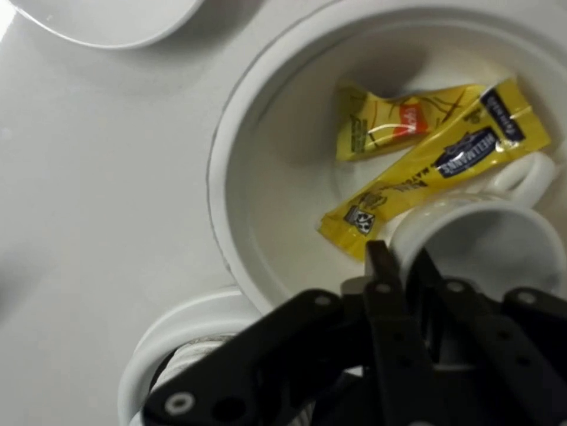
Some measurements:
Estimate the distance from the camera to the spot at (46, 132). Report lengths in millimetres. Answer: Roughly 243 millimetres
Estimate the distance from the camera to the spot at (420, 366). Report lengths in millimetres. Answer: Roughly 86 millimetres
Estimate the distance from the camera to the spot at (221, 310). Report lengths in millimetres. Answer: Roughly 232 millimetres
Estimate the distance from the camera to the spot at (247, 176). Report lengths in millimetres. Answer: Roughly 175 millimetres
